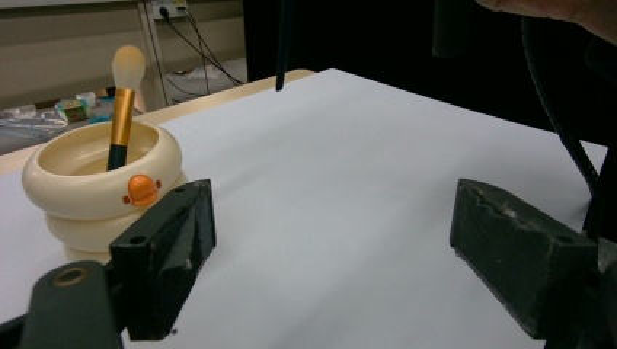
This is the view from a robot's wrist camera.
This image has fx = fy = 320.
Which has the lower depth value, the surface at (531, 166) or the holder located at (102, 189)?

The holder located at (102, 189) is nearer the lens.

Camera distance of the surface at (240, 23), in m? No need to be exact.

Around 1.78 m.

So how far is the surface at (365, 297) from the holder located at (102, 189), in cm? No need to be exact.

20 cm

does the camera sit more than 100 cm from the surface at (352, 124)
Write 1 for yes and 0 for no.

0

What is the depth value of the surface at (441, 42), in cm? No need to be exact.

23 cm from the camera.

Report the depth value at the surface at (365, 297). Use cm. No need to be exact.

Maybe 24 cm.

